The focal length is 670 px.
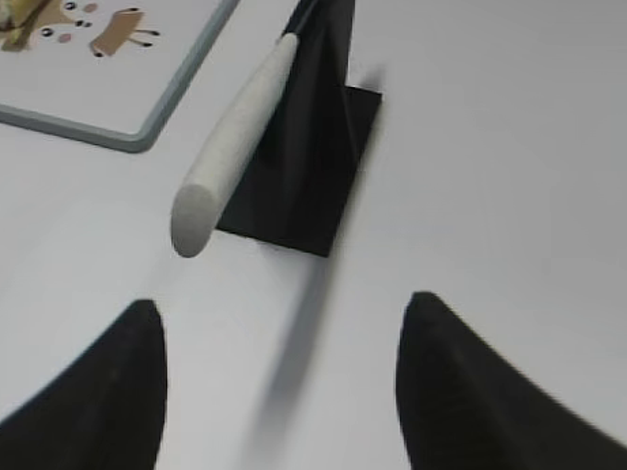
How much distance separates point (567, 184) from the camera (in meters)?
0.46

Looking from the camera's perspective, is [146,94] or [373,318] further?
[146,94]

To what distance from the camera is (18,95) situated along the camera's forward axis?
0.49 m

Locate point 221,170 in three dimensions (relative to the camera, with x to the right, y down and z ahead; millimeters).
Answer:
(-37, -26, 266)

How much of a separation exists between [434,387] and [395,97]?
0.43 meters

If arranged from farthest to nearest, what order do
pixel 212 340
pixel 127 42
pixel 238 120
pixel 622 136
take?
pixel 127 42
pixel 622 136
pixel 212 340
pixel 238 120

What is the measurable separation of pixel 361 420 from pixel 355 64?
29.2 centimetres

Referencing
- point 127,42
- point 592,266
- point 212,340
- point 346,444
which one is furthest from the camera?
point 127,42

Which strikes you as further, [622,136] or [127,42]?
[127,42]

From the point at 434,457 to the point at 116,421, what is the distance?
47 mm

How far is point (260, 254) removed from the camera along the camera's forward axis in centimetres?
42.1

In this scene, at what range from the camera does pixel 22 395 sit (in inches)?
14.19

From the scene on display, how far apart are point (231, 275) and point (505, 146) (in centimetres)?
21.9

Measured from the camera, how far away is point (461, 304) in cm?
40.5

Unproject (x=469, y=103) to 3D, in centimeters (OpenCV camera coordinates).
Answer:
(11.8, -10.0, 50.7)

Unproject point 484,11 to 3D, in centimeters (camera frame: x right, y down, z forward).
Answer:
(14.7, -19.3, 57.6)

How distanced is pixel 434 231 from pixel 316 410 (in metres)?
0.14

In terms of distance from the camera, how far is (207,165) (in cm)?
26.5

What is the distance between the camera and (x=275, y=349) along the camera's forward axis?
1.256 ft

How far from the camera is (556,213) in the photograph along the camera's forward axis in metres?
0.45

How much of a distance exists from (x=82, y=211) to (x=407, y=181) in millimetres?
219

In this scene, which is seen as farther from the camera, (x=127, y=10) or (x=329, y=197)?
(x=127, y=10)

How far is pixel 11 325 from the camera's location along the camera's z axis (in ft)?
1.26
